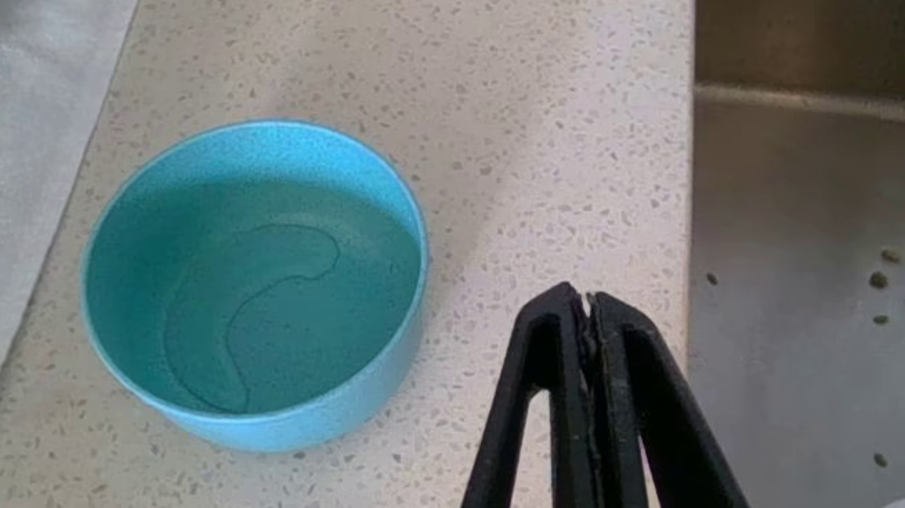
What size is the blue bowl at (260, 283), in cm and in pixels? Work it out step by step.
Actual size ≈ 11.4 cm
Opposite edges: (84, 265), (421, 301)
Size in the image = √((421 - 84)² + (301 - 265)²) = 339 px
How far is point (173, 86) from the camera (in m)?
0.393
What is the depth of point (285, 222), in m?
0.337
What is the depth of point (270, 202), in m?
0.331
